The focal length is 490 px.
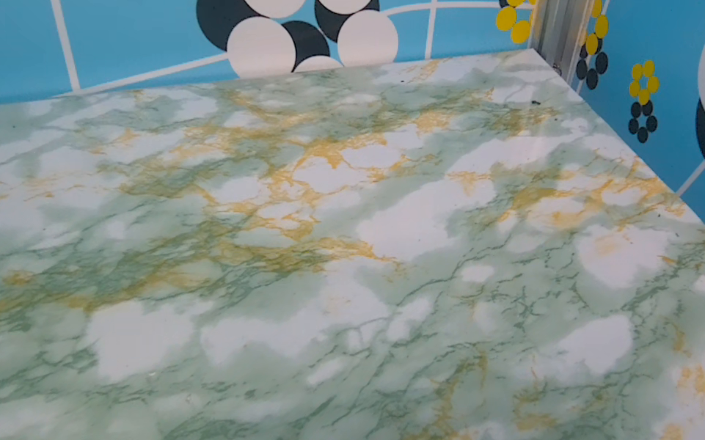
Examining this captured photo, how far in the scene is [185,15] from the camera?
427mm

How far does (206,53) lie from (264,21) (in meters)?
0.06

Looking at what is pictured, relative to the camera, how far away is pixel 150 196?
1.000 ft

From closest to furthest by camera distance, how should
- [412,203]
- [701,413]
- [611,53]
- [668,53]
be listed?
[701,413], [412,203], [668,53], [611,53]

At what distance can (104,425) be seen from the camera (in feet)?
0.66

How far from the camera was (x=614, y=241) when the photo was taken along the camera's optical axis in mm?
265

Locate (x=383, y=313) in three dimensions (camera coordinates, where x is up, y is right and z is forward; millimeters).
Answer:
(-42, 16, 235)

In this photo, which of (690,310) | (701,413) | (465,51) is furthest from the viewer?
(465,51)

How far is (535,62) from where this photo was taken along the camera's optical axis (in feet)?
1.40

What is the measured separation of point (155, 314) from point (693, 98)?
37.6cm

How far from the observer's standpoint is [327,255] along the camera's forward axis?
26.5 centimetres

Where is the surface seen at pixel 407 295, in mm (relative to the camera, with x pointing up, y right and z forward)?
(-35, 29, 243)

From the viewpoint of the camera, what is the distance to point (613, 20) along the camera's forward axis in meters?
0.41

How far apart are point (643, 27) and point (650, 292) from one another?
244 millimetres

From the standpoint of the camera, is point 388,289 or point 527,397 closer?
point 527,397

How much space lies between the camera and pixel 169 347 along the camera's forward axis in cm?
22.7

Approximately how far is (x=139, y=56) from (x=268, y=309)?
29.0cm

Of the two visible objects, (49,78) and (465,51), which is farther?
(465,51)

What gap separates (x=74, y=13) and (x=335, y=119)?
0.724ft

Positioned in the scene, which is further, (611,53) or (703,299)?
(611,53)

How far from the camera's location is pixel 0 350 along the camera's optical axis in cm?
23.0

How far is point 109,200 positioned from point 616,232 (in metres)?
0.29

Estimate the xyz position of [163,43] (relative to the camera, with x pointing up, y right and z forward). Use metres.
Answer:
(0.135, -0.153, 0.434)
